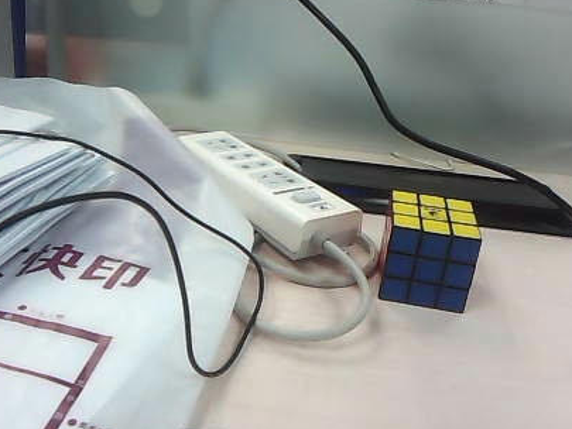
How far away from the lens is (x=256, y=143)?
676 millimetres

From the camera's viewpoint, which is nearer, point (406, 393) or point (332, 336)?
point (406, 393)

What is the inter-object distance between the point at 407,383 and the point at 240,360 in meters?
0.096

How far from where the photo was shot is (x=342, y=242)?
0.468 metres

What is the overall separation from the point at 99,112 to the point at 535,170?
46.5 cm

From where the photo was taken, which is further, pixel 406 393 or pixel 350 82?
pixel 350 82

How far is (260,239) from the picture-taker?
19.02 inches

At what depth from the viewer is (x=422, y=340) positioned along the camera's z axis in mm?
409

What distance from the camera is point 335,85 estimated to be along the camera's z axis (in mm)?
664

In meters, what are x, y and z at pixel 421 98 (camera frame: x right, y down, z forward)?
(0.141, -0.121, 0.668)

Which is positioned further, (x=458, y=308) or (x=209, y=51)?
(x=209, y=51)

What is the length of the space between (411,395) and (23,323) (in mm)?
213

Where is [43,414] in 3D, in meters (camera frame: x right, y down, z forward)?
(-0.108, 0.089, 0.286)

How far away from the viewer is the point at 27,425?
27.9 cm

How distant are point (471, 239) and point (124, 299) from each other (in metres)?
0.218

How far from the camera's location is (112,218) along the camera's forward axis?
425 mm

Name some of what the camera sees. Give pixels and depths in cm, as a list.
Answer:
- colour cube (432, 249): 42.1 cm
- white power strip (273, 191): 48.2 cm

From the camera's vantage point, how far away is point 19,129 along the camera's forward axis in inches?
16.60
